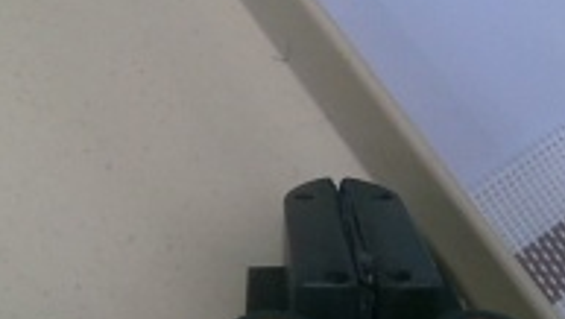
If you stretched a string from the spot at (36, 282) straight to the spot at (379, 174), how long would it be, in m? 0.07
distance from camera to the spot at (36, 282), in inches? 5
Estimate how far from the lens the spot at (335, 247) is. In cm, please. 8
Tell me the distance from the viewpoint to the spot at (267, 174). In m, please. 0.13
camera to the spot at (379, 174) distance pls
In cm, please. 13
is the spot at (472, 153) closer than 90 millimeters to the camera no
